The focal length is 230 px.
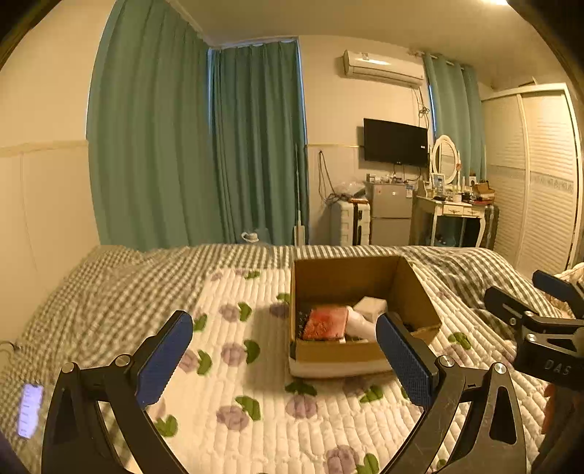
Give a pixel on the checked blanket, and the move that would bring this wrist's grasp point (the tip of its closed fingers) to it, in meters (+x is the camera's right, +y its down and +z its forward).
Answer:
(110,291), offset (-0.358, 0.051, 0.226)

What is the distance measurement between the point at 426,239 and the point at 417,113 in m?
1.365

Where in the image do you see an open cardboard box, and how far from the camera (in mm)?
(416, 291), 331 mm

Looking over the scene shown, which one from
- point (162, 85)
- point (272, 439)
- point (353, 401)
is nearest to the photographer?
point (272, 439)

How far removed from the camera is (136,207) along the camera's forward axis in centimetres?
102.1

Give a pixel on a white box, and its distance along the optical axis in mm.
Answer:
(370,307), 382 mm

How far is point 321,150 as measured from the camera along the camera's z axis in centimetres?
203.7

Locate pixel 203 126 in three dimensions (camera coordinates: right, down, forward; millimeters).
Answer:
(-743, -1149, 1773)

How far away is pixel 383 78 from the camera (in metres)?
1.618

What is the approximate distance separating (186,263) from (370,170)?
6.620ft

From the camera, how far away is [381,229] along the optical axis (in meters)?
1.836

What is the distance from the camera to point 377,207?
1777 mm

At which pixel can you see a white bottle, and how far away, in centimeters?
[360,322], 35.9 centimeters

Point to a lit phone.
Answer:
(30, 410)

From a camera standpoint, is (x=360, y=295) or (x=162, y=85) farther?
(x=162, y=85)

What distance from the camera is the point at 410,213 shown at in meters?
1.780

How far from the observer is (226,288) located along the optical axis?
0.479 m

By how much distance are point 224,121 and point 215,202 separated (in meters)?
0.867

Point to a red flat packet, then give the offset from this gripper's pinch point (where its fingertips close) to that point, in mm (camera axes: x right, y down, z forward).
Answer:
(325, 322), offset (71, 87, 227)

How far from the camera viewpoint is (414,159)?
1.881m

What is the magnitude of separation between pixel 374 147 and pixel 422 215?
83.5 centimetres

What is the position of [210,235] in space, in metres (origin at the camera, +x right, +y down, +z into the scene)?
(-0.678, -0.132, 2.028)

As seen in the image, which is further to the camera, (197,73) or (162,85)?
(197,73)
